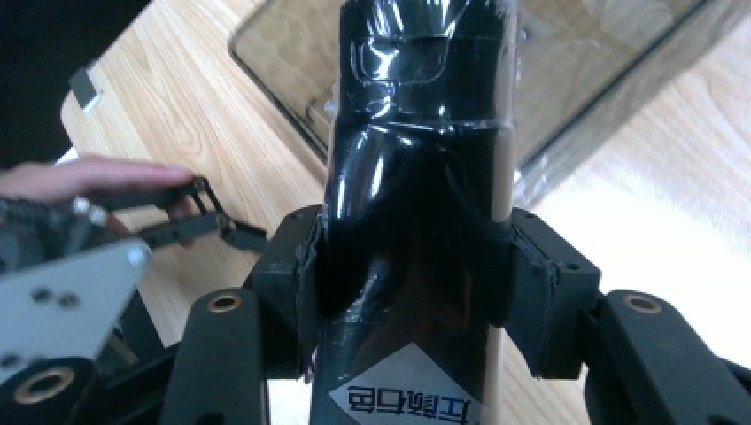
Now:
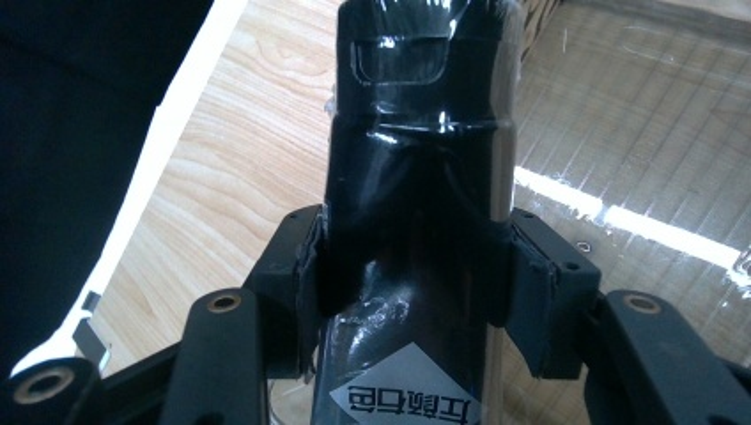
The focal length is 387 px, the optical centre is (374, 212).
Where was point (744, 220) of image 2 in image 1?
[655, 22]
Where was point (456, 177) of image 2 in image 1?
on the gripper
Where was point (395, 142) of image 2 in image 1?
moved
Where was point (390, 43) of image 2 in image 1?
moved
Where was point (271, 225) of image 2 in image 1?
[276, 4]
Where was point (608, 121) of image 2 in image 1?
out of view
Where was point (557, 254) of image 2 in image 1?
on the gripper
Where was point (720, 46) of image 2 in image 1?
out of view
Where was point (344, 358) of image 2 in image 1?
moved
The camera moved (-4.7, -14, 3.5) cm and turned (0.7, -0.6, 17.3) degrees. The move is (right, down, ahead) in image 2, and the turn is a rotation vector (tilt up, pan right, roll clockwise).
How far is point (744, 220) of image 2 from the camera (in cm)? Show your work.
Match in image 1: (655, 22)
Lens distortion: small
Without the rotation = (655, 22) rotated by (-0.7, 0.6, -17.3) degrees = (590, -49)
Disparity in y = -49 − 220 = -269 px
Pixels from centre = -49 − 212 = -261 px
Depth = (focal length × move down − pixels from centre × move ahead) / disparity = (387 × (-14) − (-261) × 3.5) / (-269) = (-5418 − (-913.5)) / (-269) = -4504.5 / (-269) = 16.7 cm
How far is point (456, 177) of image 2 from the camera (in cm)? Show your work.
Match in image 1: it moves with the camera, so can't triangulate
Depth by eye ≈ 7.4 cm
